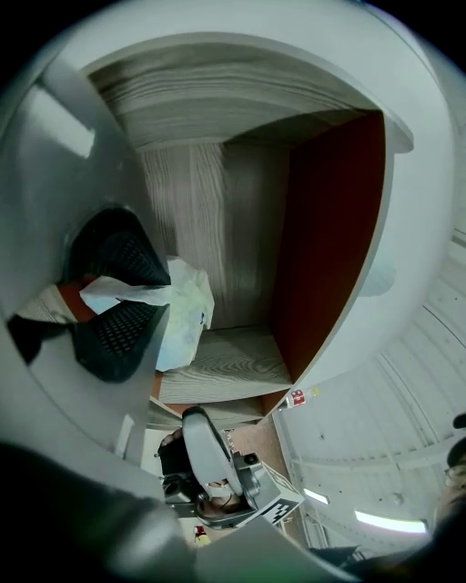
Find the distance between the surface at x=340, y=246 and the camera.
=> 3.6 in
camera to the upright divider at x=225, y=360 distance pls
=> 8.6 in
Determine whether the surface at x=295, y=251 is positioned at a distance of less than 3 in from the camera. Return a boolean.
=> False
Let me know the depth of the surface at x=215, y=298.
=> 9.0 in
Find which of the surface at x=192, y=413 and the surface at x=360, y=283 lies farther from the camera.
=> The surface at x=192, y=413
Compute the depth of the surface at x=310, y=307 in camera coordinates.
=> 5.5 in
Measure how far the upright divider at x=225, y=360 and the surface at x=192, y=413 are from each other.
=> 4.4 in
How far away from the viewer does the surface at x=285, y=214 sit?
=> 6.6 in
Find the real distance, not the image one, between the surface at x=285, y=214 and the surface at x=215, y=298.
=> 6.6 in
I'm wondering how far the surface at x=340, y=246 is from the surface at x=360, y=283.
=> 1.3 in
